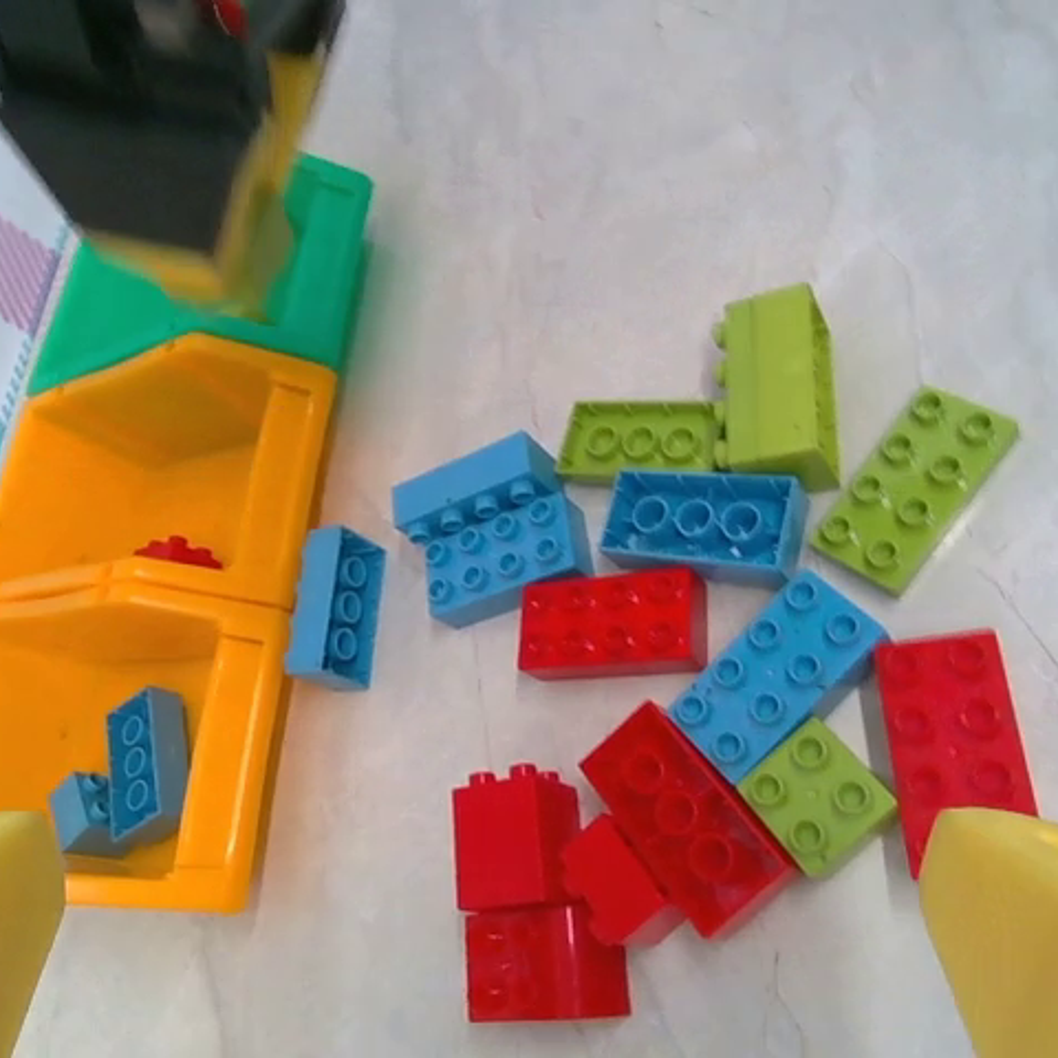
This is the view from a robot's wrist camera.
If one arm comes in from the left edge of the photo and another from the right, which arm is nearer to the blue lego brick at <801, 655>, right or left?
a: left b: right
b

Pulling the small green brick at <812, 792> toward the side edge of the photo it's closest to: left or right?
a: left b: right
b

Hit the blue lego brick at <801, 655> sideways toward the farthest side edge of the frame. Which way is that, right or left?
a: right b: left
b

